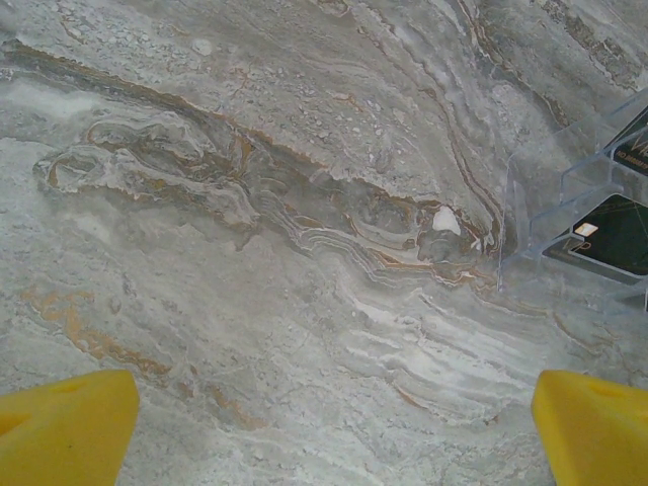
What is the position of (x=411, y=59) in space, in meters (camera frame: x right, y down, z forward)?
(0.057, -0.128, 0.273)

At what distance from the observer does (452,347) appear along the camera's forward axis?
0.24 meters

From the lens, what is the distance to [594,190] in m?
0.22

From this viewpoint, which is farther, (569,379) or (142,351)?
(142,351)

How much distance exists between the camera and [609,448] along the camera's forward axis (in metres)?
0.07

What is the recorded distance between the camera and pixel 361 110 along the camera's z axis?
0.25 metres

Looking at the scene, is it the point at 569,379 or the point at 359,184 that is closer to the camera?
the point at 569,379

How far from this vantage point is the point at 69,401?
7.3 cm

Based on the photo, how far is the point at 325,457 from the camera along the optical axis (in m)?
0.20

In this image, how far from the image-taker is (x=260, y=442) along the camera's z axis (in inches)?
7.70

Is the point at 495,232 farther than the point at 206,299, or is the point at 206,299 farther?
the point at 495,232

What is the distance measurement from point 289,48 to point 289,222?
0.11 metres

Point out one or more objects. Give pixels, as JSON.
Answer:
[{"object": "clear plastic stand", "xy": [537, 201]}]

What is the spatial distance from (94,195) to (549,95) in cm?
33.2

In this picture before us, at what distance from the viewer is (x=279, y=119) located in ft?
0.75

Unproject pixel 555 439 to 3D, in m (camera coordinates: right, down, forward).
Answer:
(0.049, 0.043, 0.085)

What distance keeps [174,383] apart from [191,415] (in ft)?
0.06

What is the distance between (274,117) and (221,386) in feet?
0.49
